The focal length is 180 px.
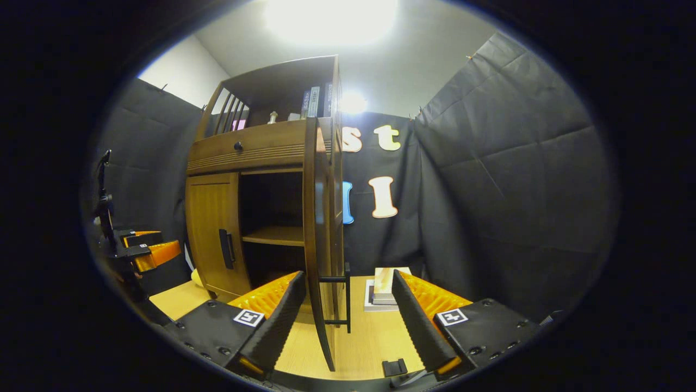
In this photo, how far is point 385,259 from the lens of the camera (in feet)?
3.709

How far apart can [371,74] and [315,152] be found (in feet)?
6.485

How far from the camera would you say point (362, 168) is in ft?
3.982

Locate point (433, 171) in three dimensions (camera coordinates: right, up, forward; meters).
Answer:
(0.554, 0.217, 1.046)

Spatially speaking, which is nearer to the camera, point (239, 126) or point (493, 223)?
point (493, 223)

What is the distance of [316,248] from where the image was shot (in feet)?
0.503

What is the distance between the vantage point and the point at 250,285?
17.37 inches

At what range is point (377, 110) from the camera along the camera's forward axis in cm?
143.4

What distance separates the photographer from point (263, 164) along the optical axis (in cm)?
43.4

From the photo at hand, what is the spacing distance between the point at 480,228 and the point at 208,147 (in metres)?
1.159

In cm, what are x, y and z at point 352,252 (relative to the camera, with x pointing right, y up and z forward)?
(1.9, -39.5, 112.1)

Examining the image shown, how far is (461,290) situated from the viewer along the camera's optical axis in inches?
25.30

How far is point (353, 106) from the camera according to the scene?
139.6 cm

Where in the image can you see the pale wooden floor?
(370, 337)

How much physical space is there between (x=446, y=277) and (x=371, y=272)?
52.0 centimetres

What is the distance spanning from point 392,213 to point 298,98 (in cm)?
102.1

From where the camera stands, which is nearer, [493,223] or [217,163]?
[217,163]

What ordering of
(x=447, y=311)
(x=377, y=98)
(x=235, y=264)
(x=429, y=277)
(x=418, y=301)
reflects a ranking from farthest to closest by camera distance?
(x=377, y=98)
(x=429, y=277)
(x=235, y=264)
(x=418, y=301)
(x=447, y=311)
